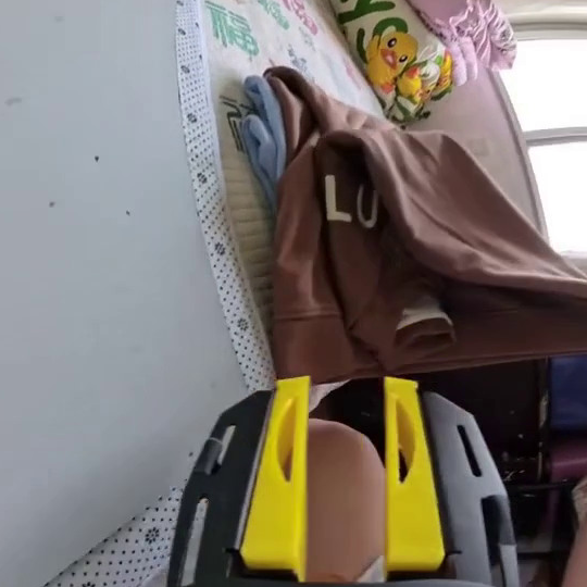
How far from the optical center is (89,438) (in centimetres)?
10.3

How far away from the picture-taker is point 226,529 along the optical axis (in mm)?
56

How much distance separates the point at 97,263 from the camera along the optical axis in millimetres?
133

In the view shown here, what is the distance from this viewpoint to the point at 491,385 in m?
0.684

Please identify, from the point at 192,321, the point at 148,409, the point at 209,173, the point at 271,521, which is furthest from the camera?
the point at 209,173

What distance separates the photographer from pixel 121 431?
0.116 metres

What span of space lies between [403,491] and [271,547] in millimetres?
36

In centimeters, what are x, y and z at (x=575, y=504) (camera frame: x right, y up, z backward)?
(75.1, -51.8, -43.4)

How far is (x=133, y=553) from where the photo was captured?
0.320 feet

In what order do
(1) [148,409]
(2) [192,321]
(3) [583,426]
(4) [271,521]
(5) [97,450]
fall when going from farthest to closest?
(3) [583,426] → (2) [192,321] → (1) [148,409] → (5) [97,450] → (4) [271,521]

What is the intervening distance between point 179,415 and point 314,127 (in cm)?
29.2

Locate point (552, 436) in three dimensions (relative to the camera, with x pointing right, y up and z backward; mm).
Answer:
(780, -387, -622)

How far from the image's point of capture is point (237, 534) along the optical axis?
0.055 meters

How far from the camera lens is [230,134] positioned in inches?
9.48

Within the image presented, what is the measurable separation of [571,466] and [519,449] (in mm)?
187

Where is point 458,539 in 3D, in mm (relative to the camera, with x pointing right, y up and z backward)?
(36, -53, -45)

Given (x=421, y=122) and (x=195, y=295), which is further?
(x=421, y=122)

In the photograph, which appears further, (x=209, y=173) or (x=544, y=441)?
(x=544, y=441)

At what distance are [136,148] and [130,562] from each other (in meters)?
0.217

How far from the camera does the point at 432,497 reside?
0.057 meters

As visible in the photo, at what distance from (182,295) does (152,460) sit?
0.289 ft

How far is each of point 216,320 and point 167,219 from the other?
0.219 feet

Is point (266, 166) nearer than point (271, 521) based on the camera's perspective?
No
